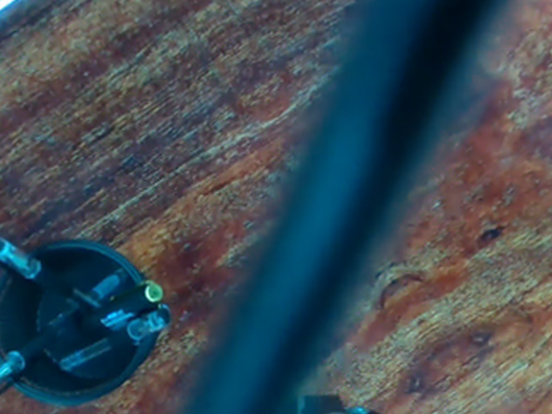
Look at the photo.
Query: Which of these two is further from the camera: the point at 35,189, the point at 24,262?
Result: The point at 35,189.
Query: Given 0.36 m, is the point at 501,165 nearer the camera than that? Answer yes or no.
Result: No.
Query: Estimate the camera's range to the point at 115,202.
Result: 0.532 m.
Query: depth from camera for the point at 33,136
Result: 0.534 m.
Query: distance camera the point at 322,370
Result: 0.524 m.
